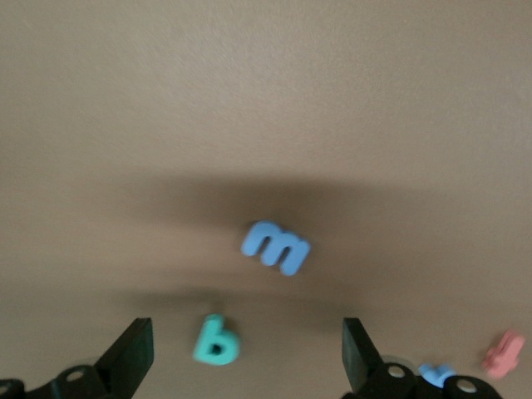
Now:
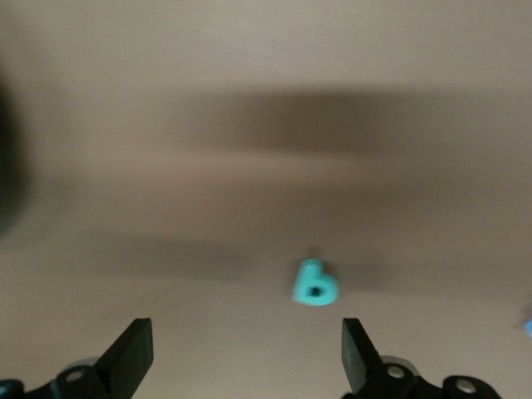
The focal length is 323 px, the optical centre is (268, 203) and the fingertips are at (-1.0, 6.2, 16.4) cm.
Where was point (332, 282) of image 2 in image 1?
[233, 339]
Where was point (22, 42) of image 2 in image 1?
out of view
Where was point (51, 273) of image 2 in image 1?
out of view
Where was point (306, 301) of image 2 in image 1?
[206, 359]
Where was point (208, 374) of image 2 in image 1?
out of view
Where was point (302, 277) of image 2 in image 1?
[204, 333]
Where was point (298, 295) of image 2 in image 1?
[199, 353]
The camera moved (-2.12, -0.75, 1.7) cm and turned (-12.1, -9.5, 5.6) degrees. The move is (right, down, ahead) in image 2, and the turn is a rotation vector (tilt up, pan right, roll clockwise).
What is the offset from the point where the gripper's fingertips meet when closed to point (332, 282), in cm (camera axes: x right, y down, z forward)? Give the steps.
In image 1: (233, 339)
Lens distortion: small
Corrected for the turn = (233, 339) rotated by (12.1, 9.5, -5.6) degrees = (297, 264)
Parallax in x = 297 - 332 = -35 px
Pixels from centre = 297 - 268 = 29 px
Depth = (focal length * move right - pixels from centre * move ahead) / parallax = (323 * (-2.12) - 29 * 1.7) / (-35) = (-684.76 - 49.3) / (-35) = -734.06 / (-35) = 21.0 cm
Right of the camera = (x - centre x) * depth / focal length = (332 - 268) * 21.0 / 323 = 4.2 cm
Down from the camera = (y - centre y) * depth / focal length = (282 - 203) * 21.0 / 323 = 5.1 cm
From the fingertips = (right, down, depth) - fingertips = (4.2, 5.1, 21.0) - (-1.0, 6.2, 16.4) = (5.2, -1.1, 4.6) cm
Between the fingers? no
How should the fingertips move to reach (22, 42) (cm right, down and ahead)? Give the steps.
In image 1: out of view, so can't triangulate
Depth ≈ 16.7 cm
Right of the camera ≈ -12.9 cm
Down from the camera ≈ -8.4 cm
From the fingertips = (right, down, depth) - fingertips = (-12.9, -8.4, 16.7) - (-1.0, 6.2, 16.4) = (-11.9, -14.6, 0.3) cm
Between the fingers? no
